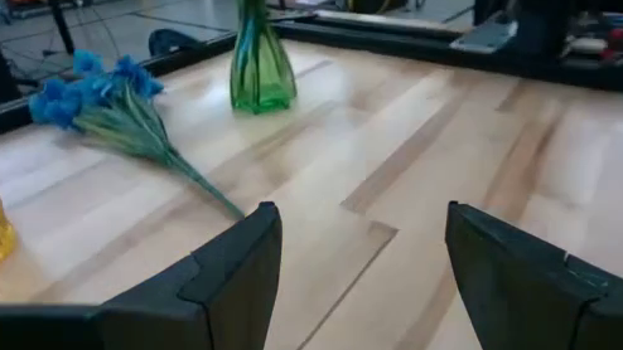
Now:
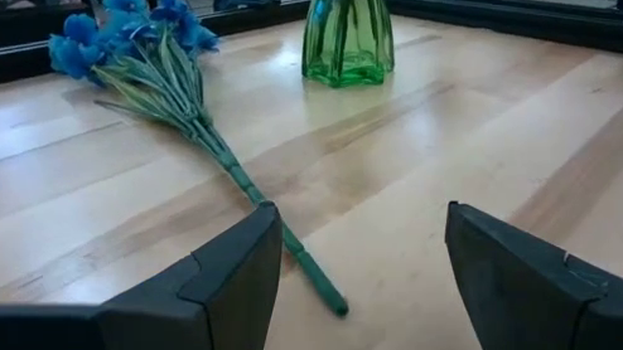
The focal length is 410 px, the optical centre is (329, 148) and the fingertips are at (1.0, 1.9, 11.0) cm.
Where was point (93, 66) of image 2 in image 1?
[74, 118]
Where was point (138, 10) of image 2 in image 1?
[98, 69]
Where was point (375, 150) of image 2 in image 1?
[287, 155]
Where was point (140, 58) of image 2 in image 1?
[110, 108]
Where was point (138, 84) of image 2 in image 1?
[115, 129]
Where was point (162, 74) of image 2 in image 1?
[133, 121]
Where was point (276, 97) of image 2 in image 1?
[217, 125]
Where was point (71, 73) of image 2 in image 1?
[56, 126]
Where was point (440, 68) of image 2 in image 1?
[331, 89]
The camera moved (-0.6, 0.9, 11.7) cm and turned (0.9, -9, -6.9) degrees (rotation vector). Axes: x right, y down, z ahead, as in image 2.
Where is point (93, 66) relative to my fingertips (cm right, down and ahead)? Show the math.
Same point in image 1: (74, 118)
Lens distortion: small
Corrected for the turn = (74, 118) rotated by (-0.9, 9, 6.9) degrees = (161, 102)
Shift in x = 161 - 93 = 68 px
Pixels from centre = 161 - 329 = -168 px
Depth = (focal length * move right - pixels from centre * move ahead) / shift = (410 * (-0.6) - (-168) * 11.7) / 68 = (-246 - (-1965.6)) / 68 = 1719.6 / 68 = 25.3 cm
Right of the camera = (x - centre x) * depth / focal length = (93 - 329) * 25.3 / 410 = -14.6 cm
Down from the camera = (y - centre y) * depth / focal length = (66 - 148) * 25.3 / 410 = -5.1 cm
Offset = (right, down, depth) - fingertips = (-14.6, -5.1, 25.3) - (1.0, 1.9, 11.0) = (-15.6, -7.0, 14.3) cm
Is that point where the fingertips would close? no
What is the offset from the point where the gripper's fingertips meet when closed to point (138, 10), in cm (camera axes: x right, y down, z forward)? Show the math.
Same point in image 1: (98, 69)
Lens distortion: small
Corrected for the turn = (98, 69) rotated by (-0.9, 9, 6.9) degrees = (187, 59)
Shift in x = 187 - 138 = 49 px
Pixels from centre = 187 - 329 = -142 px
Depth = (focal length * move right - pixels from centre * move ahead) / shift = (410 * (-0.6) - (-142) * 11.7) / 49 = (-246 - (-1661.4)) / 49 = 1415.4 / 49 = 28.9 cm
Right of the camera ≈ -13.6 cm
Down from the camera ≈ -9.8 cm
Offset = (right, down, depth) - fingertips = (-13.6, -9.8, 28.9) - (1.0, 1.9, 11.0) = (-14.6, -11.7, 17.9) cm
Is that point where the fingertips would close? no
